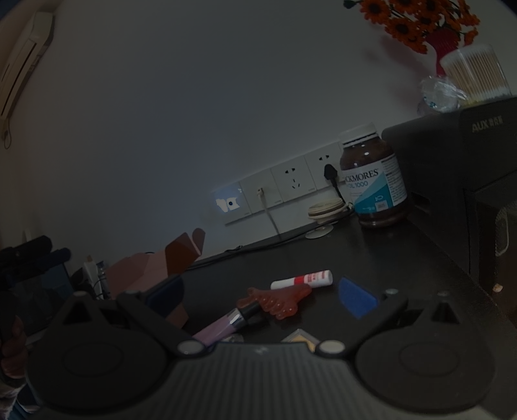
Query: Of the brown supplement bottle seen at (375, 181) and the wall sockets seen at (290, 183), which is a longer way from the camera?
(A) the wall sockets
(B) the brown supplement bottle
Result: A
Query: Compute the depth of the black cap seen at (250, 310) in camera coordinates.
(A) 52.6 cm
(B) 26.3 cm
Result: B
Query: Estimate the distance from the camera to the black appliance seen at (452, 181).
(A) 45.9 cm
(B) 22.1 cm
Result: B
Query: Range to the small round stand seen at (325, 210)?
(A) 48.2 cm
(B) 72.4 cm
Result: A
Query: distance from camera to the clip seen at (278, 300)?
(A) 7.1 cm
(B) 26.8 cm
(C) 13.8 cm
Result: B
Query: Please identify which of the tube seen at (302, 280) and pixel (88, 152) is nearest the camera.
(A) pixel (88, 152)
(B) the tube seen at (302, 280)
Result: B
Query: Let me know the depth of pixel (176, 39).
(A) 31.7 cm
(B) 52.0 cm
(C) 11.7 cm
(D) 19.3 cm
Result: B
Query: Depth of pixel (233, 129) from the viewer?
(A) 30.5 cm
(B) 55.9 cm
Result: B
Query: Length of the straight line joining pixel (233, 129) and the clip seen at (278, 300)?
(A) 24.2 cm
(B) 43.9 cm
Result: B
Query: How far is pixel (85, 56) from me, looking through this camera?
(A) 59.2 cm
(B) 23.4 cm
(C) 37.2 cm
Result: A
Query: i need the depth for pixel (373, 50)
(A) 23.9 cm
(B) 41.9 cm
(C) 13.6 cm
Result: B
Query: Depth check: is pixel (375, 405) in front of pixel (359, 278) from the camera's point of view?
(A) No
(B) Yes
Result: B
